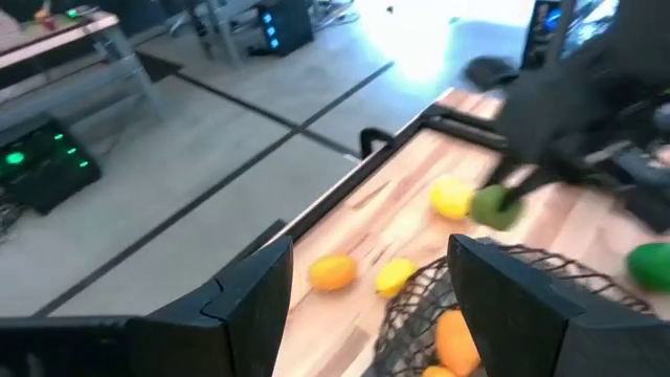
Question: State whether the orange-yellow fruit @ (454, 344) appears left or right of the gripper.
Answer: right

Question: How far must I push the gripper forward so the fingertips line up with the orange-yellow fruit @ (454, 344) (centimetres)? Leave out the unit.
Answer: 22.9

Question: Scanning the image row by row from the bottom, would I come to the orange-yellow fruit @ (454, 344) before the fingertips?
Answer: yes

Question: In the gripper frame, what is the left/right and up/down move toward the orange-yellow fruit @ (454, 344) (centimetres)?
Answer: right: 13.2, down: 26.1

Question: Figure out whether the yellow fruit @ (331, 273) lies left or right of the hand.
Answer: left

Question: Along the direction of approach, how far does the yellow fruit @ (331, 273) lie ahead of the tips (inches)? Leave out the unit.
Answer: 14.1

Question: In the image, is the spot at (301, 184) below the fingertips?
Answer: no

